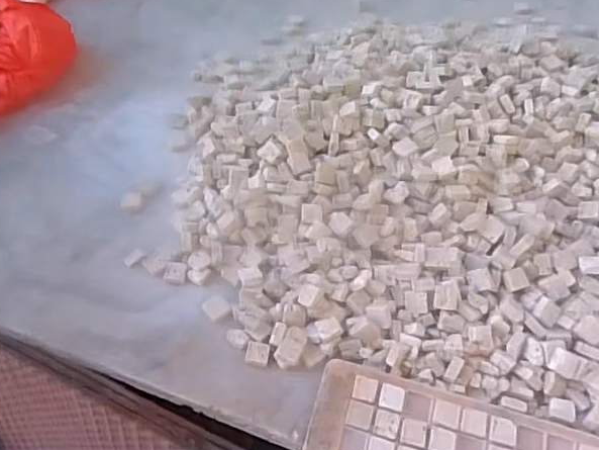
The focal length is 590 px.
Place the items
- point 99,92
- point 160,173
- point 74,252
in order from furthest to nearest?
point 99,92 > point 160,173 > point 74,252

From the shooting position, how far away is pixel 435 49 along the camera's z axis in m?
0.565

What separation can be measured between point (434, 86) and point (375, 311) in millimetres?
212

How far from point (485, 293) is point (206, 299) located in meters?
0.199

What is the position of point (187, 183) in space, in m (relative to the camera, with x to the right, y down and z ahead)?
(-0.095, -0.035, 0.493)

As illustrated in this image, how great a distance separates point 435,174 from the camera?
455 mm

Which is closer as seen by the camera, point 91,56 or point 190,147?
point 190,147

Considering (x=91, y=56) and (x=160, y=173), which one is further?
(x=91, y=56)

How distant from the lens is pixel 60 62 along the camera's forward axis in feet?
1.871

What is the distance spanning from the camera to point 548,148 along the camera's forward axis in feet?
1.593

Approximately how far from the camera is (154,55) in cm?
61.2

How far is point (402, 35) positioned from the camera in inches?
23.30

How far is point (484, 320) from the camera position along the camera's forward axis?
411 mm

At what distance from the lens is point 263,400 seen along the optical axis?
0.398 m

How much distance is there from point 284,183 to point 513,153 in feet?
0.595

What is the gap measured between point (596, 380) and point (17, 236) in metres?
0.430

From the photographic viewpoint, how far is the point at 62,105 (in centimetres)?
55.6

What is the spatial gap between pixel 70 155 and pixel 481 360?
376 mm

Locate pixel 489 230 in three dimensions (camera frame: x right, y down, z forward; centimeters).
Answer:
(13.7, 0.3, 43.9)

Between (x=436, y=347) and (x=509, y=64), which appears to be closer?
(x=436, y=347)

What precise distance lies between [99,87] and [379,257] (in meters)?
0.336

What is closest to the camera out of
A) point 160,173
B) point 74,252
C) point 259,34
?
point 74,252

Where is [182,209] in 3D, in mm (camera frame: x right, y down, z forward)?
(-96, -13, 475)
